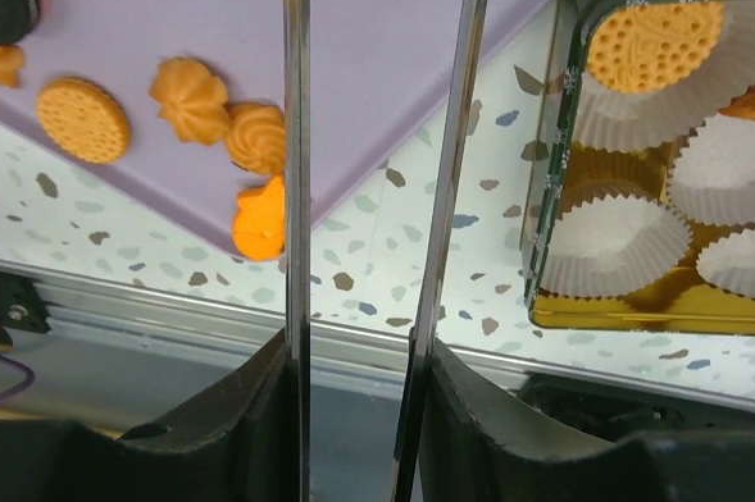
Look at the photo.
The lateral shift required before the jaws line up with the purple tray @ (122, 16) is 109 millimeters left.
Counting only the direction the gripper points, the purple tray @ (122, 16) is ahead of the jaw tips by 158 millimeters.
